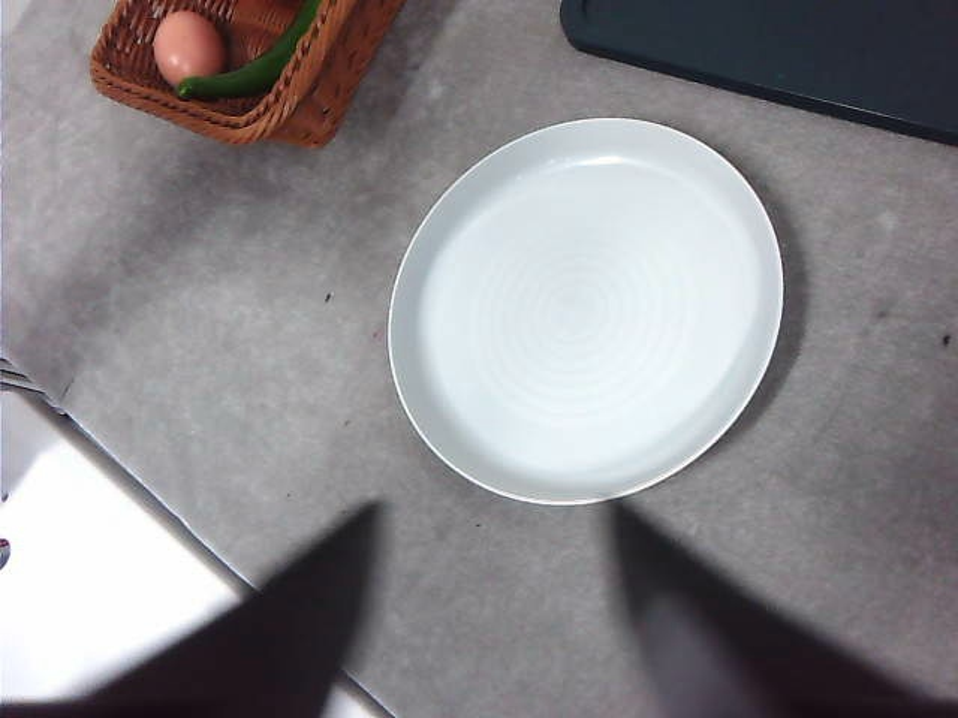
For my lab report, what is the width of the plate near (587, 305)?
A) 12cm B) 18cm
B
Pick the nearer of the plate near (587, 305) and the green vegetable near (258, 75).
A) the green vegetable B) the plate
B
